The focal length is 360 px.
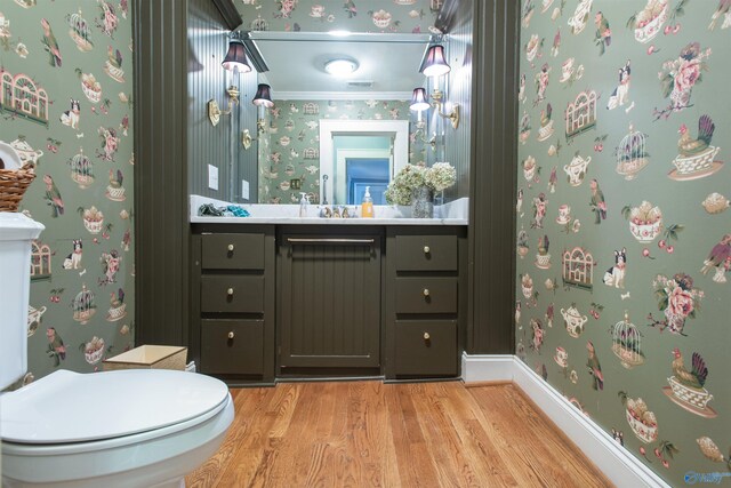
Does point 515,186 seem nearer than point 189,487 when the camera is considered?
No

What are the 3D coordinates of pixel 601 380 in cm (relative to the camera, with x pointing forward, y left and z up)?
(116, -76, -44)

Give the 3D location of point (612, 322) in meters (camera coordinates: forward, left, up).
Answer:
(1.10, -0.75, -0.24)

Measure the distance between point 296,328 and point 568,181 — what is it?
1.38 metres

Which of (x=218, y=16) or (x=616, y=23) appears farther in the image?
(x=218, y=16)

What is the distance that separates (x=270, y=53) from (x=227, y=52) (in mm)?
260

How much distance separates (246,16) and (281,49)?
12.2 inches

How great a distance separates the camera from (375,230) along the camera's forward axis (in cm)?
184

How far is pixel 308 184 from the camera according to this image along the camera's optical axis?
229 centimetres

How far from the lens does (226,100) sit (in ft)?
7.32

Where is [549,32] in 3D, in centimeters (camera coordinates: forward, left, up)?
(149, -76, 87)

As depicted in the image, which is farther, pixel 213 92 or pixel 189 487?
pixel 213 92

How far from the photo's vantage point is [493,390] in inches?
69.7

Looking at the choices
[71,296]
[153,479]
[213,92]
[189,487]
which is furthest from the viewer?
[213,92]

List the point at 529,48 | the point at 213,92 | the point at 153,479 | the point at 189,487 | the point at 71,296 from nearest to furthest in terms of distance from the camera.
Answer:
the point at 153,479 → the point at 189,487 → the point at 71,296 → the point at 529,48 → the point at 213,92

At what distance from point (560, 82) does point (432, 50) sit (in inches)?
37.6

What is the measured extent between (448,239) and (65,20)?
5.77 feet

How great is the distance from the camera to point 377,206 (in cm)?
228

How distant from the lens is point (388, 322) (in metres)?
1.83

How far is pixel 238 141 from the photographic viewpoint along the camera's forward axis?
2.31 m

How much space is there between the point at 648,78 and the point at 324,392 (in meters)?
1.70

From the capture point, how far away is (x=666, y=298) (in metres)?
0.89

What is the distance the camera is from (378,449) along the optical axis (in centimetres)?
128
